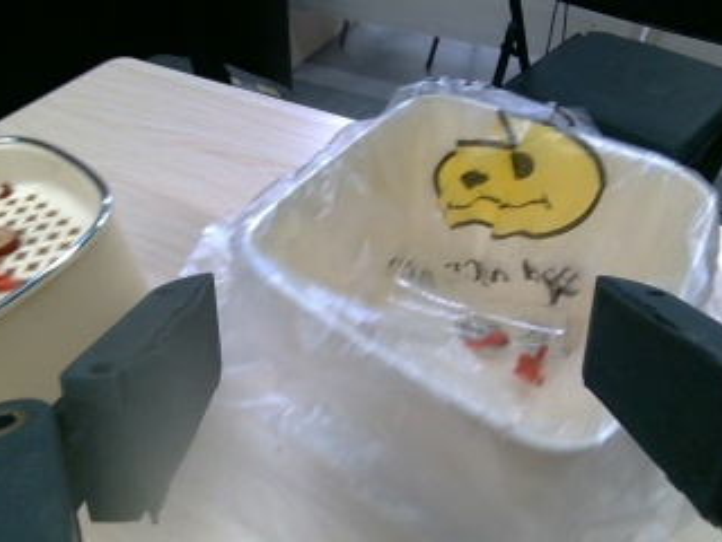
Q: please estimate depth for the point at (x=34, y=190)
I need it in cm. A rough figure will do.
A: 30 cm.
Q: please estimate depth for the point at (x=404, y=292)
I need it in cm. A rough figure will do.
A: 35 cm.
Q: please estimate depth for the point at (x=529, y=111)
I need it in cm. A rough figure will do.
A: 26 cm.
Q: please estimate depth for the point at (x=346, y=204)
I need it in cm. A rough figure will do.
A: 30 cm.
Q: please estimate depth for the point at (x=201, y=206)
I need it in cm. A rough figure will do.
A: 46 cm.
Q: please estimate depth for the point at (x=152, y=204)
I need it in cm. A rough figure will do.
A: 46 cm.
